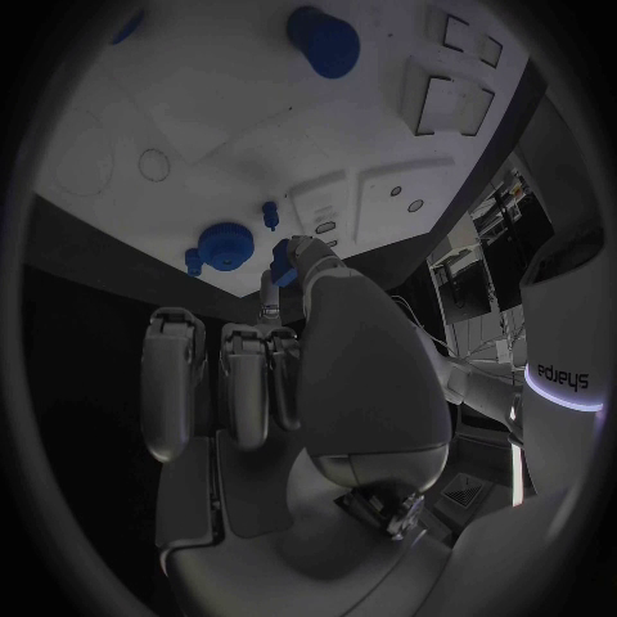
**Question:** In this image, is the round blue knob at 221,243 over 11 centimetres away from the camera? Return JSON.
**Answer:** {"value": true}

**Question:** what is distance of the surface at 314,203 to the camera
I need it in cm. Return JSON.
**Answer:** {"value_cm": 15.3}

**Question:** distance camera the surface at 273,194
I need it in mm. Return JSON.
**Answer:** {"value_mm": 139}

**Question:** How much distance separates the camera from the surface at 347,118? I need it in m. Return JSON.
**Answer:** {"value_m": 0.089}

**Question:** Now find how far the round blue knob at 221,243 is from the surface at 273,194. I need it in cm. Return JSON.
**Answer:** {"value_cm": 6.3}

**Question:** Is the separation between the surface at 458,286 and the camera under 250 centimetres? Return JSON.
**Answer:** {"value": true}

